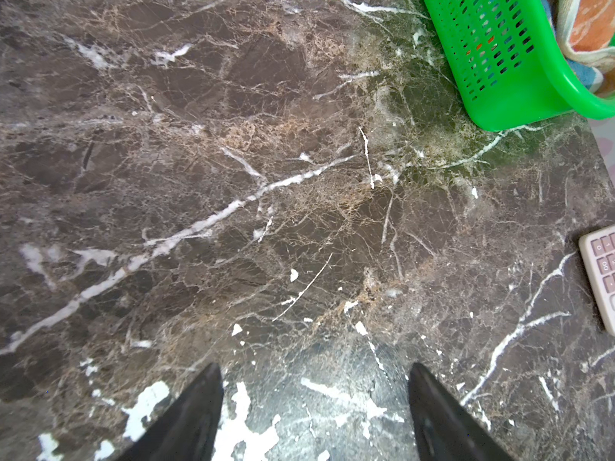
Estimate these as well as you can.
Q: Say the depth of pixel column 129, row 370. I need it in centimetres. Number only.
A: 15.3
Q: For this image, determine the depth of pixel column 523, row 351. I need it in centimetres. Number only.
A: 25.9
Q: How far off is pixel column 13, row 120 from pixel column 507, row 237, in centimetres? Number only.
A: 41.6
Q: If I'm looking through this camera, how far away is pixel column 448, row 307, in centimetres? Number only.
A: 23.6
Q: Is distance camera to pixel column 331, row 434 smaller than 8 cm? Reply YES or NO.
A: NO
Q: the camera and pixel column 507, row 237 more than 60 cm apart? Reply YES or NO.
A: NO
